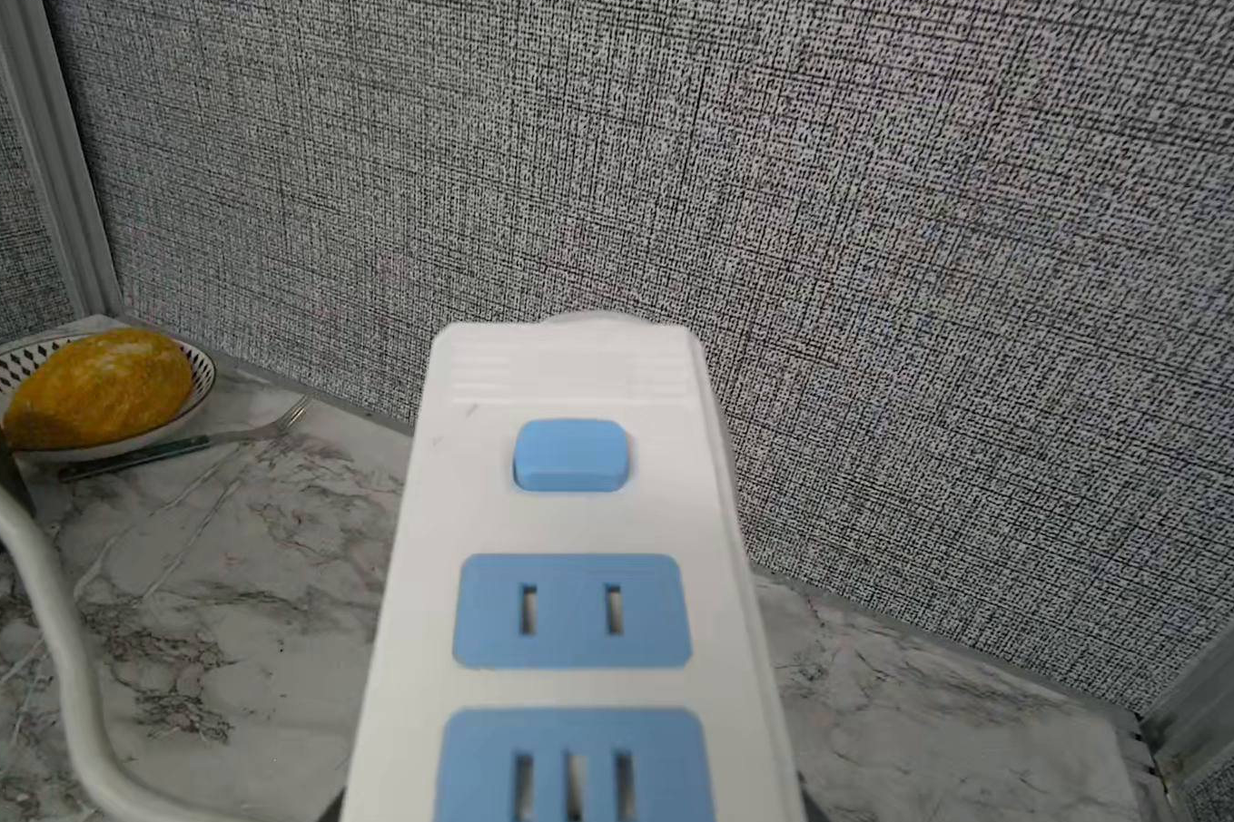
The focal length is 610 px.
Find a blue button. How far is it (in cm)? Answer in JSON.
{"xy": [572, 455], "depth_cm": 10.0}
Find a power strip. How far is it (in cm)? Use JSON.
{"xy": [572, 660], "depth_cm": 7.9}
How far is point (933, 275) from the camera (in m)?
0.398
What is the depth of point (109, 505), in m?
0.527
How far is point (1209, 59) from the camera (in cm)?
31.5
